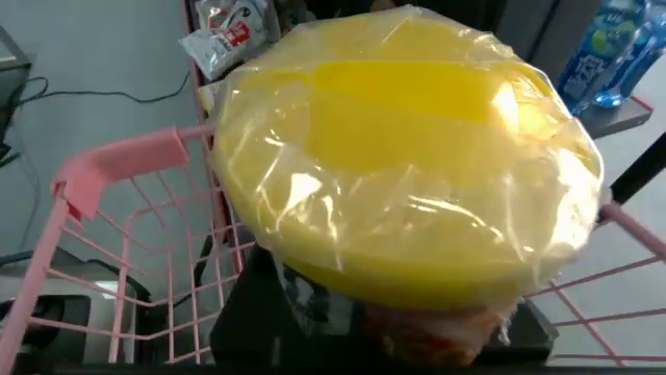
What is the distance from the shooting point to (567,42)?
330mm

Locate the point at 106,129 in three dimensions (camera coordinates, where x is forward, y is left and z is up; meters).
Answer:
(1.272, 0.835, 0.217)

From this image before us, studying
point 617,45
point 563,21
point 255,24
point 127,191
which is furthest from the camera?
point 127,191

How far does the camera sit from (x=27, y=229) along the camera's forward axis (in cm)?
103.7

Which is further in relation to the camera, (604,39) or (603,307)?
(603,307)

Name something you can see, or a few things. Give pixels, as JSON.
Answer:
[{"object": "yellow lid", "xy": [405, 156]}]

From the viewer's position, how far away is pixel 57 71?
4.863 feet

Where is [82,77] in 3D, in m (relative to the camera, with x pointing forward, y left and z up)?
(1.445, 1.051, 0.469)

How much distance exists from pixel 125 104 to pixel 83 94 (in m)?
0.210

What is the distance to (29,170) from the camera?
117.7cm

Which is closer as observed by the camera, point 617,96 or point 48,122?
point 617,96

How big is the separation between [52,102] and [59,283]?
107.2cm

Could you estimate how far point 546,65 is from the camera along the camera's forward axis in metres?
0.344

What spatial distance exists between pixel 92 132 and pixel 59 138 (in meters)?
0.118

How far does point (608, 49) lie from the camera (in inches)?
17.78

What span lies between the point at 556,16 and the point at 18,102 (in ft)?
5.995

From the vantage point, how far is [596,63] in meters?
0.465

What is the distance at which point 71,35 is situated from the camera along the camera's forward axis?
1638 millimetres
